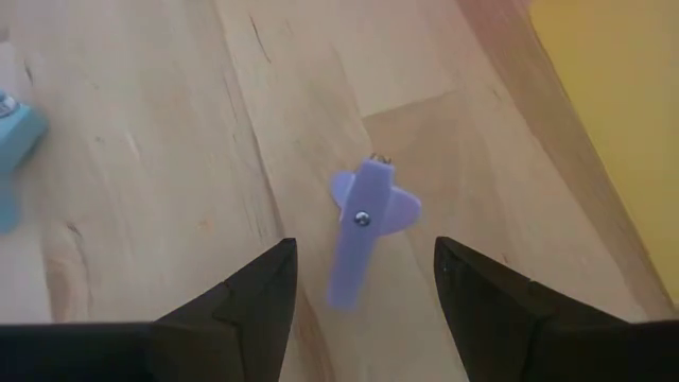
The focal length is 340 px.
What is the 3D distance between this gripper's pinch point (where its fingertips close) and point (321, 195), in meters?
0.041

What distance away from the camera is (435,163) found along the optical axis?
0.482ft

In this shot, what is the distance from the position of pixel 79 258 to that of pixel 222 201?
5.9 cm

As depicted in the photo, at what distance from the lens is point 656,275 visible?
13.9 centimetres

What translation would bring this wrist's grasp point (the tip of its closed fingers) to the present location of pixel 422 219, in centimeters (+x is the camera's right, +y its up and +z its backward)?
(2.5, 0.8, -3.2)

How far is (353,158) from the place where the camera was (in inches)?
5.76

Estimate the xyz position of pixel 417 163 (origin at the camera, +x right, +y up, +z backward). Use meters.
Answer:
(0.034, 0.012, -0.147)

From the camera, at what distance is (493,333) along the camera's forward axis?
74 mm

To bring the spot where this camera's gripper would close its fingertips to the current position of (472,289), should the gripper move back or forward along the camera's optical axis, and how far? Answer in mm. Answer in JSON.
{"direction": "back", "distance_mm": 27}

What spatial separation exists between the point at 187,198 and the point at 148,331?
4.51 inches

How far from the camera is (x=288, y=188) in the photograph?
0.142 m

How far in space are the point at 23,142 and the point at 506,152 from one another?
0.198 m

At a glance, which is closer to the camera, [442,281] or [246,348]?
[246,348]

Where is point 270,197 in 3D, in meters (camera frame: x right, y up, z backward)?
(-0.027, -0.002, -0.141)

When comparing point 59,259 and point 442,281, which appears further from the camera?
point 59,259

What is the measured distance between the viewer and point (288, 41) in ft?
0.519

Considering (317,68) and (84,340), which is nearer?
(84,340)

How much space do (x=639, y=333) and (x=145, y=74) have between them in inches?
7.06

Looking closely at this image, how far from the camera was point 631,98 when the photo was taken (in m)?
0.157

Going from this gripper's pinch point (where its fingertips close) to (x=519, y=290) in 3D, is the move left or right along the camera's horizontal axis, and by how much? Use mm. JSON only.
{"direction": "right", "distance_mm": 28}

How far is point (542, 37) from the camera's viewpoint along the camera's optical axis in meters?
0.163

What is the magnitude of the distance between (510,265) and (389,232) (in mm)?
51

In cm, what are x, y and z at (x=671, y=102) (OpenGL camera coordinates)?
(15.3, 4.2, -15.7)

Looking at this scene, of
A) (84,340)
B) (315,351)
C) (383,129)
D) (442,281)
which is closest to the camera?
(84,340)

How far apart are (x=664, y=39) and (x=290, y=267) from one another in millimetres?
207

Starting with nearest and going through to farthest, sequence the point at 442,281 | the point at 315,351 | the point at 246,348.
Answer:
1. the point at 246,348
2. the point at 442,281
3. the point at 315,351

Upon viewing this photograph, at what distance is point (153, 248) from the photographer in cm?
13.5
